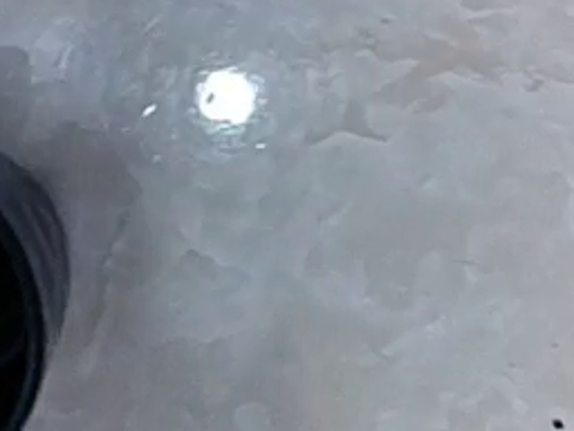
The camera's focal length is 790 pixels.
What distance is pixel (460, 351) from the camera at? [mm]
270

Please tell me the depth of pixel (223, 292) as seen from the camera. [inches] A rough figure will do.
10

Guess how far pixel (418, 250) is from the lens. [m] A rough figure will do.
0.26

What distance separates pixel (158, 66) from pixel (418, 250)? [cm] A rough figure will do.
10

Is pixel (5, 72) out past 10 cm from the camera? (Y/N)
Y

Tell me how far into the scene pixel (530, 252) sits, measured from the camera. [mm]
271

